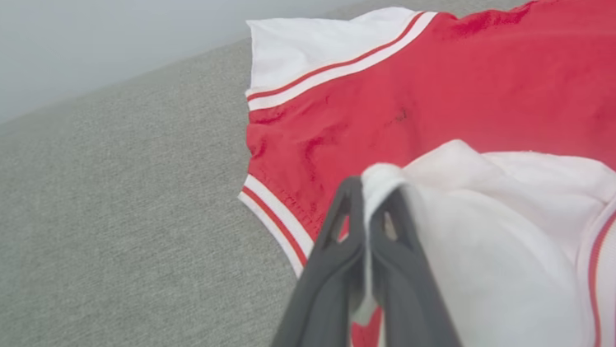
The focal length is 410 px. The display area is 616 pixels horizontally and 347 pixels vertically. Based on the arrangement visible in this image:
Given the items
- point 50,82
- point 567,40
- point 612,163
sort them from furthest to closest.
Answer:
point 50,82 → point 567,40 → point 612,163

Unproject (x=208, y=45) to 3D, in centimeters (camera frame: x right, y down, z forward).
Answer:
(-12.7, -16.8, 55.3)

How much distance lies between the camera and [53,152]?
13.03 inches

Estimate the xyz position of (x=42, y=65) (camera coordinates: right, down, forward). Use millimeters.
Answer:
(-311, -129, 529)

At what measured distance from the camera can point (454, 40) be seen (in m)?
0.287

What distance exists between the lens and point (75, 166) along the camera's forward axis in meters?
0.309

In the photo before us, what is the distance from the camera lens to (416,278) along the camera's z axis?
0.069 meters

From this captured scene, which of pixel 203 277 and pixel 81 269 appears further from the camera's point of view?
pixel 81 269

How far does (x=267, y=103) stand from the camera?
0.286 meters

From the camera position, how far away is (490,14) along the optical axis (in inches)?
11.61

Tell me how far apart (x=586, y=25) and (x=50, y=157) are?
0.415 m

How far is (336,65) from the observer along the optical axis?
0.294 metres

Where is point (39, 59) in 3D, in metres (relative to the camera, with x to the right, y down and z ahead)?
(-0.313, -0.135, 0.525)

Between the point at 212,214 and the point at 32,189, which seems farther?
the point at 32,189

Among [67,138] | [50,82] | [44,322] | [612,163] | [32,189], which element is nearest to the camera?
[612,163]

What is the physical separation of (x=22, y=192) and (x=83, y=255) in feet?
0.301

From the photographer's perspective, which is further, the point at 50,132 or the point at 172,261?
the point at 50,132

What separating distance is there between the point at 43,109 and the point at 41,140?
6.1 cm

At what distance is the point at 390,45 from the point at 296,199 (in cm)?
14.7

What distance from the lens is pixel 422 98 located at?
258 mm

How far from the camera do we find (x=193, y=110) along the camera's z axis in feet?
1.050

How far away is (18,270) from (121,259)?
6.4cm

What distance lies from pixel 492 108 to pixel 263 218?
15.5cm
